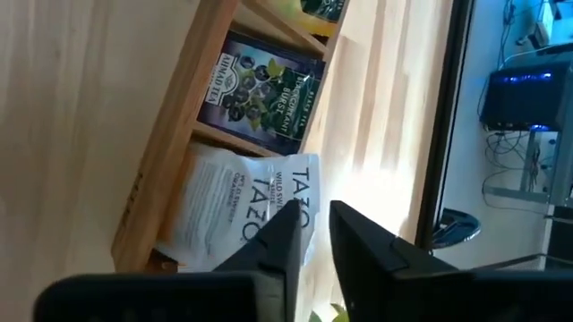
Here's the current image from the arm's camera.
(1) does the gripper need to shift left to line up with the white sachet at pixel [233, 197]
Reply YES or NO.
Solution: YES
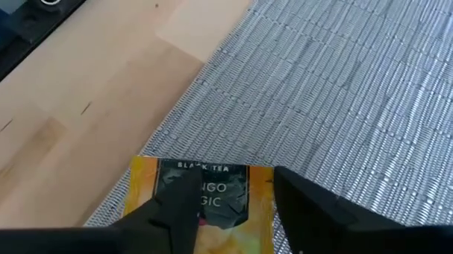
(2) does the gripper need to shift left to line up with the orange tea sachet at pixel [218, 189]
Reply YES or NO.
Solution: YES
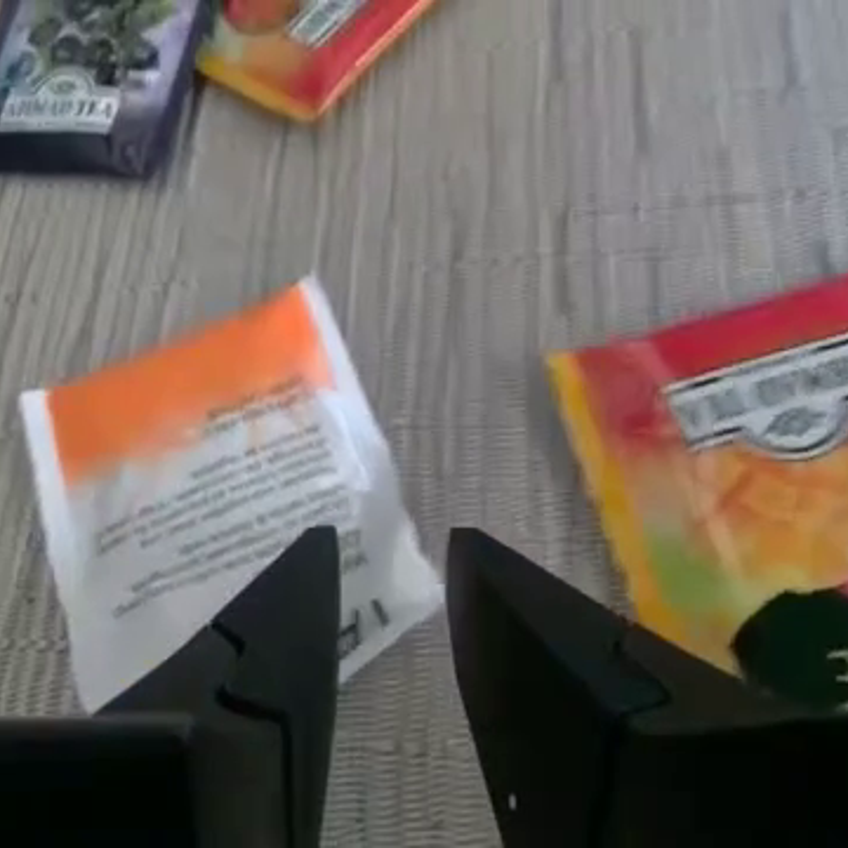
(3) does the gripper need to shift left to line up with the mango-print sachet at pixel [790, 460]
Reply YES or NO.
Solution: NO
